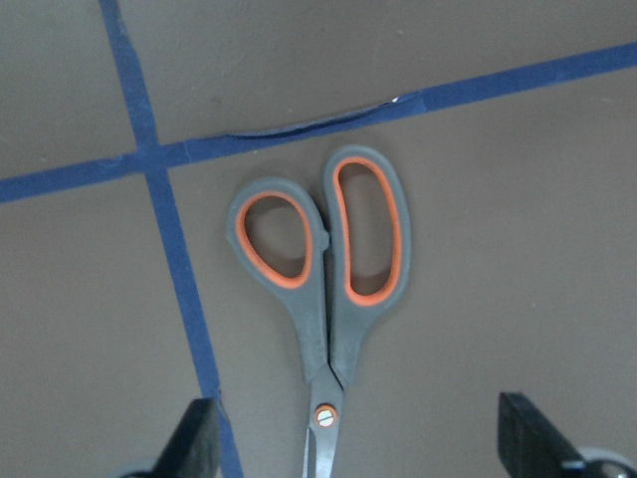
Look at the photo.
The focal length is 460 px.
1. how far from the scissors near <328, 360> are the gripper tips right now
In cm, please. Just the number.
5.0
